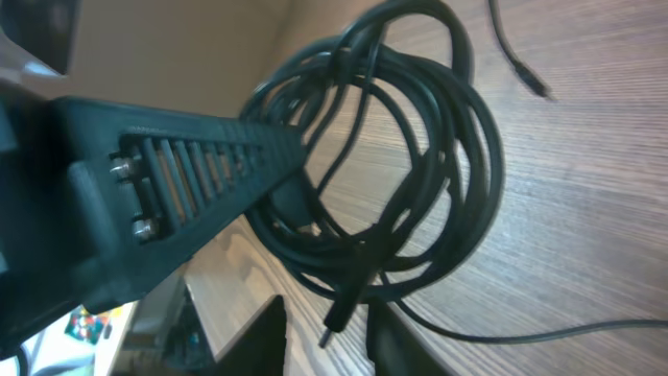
### Work out how far the point at (325, 147) is from the point at (47, 30). (in inches)
around 14.7 inches

### farther from camera: the point at (646, 136) or the point at (514, 220)?
the point at (514, 220)

### Work out how far the point at (449, 286) is from the camera's viewpoint. (in inches)
around 10.6 inches

### Say whether the point at (325, 147) sits closer to the lens than the point at (93, 45) does.
yes

### Would you say the point at (47, 30) or the point at (114, 130) is farther from the camera?
the point at (47, 30)

### Determine the distance from the point at (449, 286) to the point at (646, 136). (in inches)
around 6.3 inches

### I need the actual distance from the point at (93, 45) to the point at (514, 220), not the on-screen one. (in inches)
around 30.1 inches

